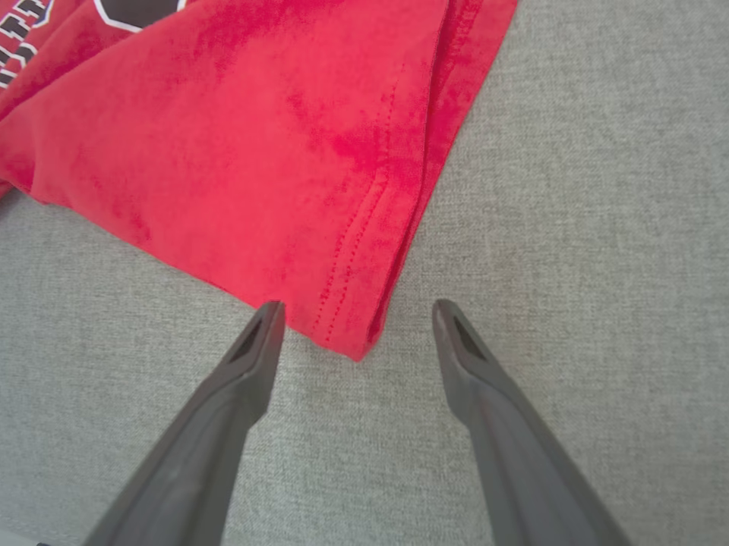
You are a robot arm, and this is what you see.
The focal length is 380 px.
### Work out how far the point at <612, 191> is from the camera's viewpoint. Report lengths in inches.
4.3 in.

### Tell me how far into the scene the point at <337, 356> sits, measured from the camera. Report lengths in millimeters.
120 mm.

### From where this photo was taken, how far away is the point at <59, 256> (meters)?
0.156 m.

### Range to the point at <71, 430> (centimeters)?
14.4 cm.

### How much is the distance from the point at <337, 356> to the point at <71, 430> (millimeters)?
114 mm.

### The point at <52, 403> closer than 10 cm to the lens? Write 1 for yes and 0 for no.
0

